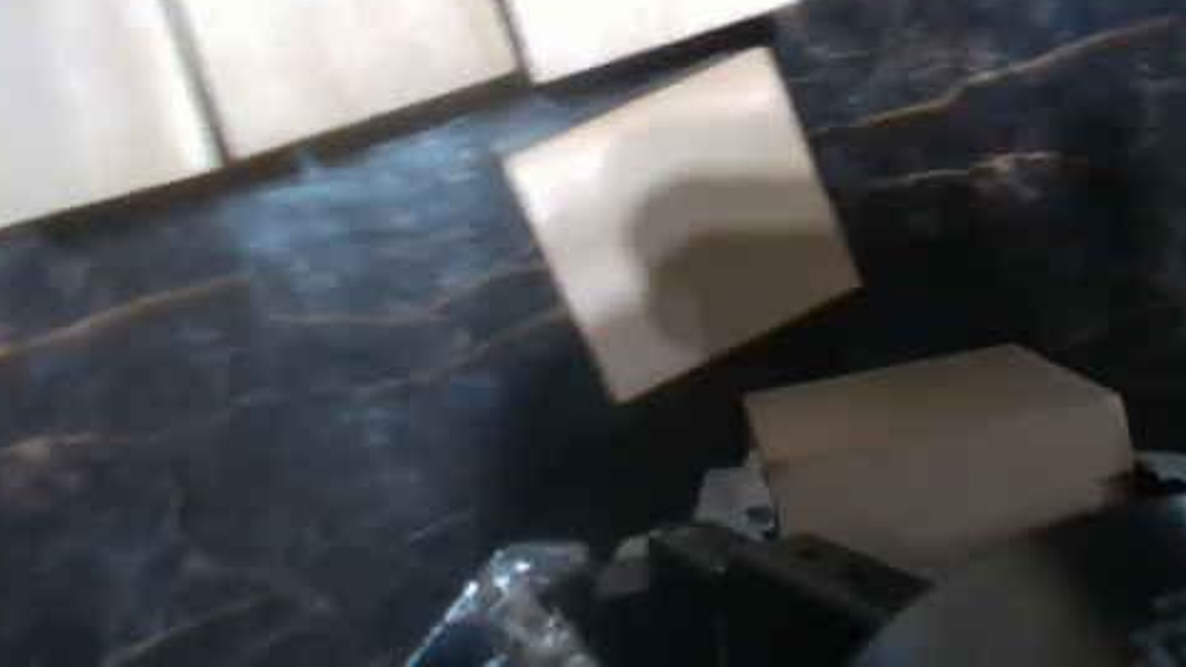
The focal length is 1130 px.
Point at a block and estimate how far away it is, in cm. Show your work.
Position in the image: (670, 193)
Edges: (560, 282), (812, 167)
Size in the image = sqrt((812 - 560)**2 + (282 - 167)**2) = 277 px
Actual size ~ 6.0 cm
Distance = focal length * actual size / size in the image = 1130 * 6.0 / 277 = 24.5 cm
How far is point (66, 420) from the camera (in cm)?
27.6
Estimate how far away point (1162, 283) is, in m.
0.331
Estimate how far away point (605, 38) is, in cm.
23.6
